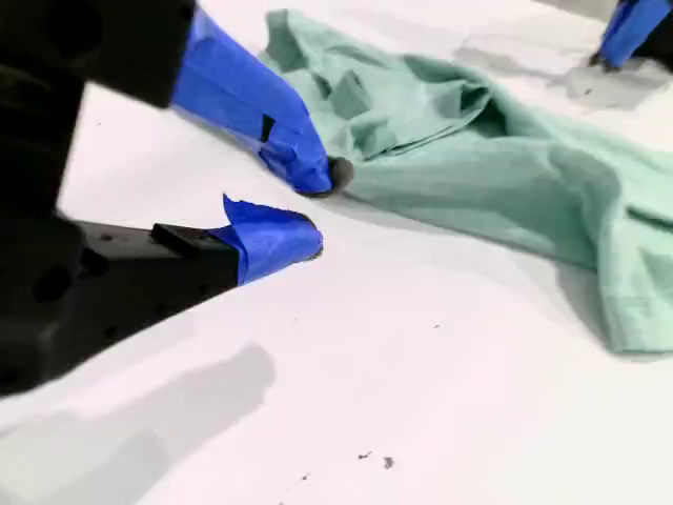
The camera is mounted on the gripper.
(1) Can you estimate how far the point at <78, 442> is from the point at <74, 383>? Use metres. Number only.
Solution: 0.021
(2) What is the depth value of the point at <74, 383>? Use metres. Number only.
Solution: 0.144
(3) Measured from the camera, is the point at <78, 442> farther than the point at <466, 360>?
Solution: Nope.
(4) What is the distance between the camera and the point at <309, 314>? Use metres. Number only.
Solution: 0.172
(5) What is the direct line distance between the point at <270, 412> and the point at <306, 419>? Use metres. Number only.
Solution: 0.011
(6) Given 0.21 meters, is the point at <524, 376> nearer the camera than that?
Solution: Yep.
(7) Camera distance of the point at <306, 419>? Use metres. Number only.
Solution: 0.143
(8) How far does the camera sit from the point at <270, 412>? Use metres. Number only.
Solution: 0.143
